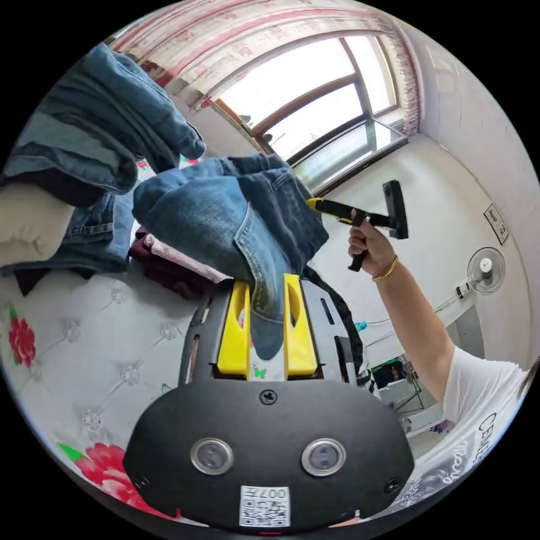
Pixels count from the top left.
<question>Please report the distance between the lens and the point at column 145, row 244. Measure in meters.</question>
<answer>around 0.229m</answer>
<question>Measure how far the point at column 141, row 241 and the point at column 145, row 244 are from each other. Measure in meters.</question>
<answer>around 0.014m</answer>
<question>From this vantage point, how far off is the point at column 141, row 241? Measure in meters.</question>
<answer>around 0.229m</answer>
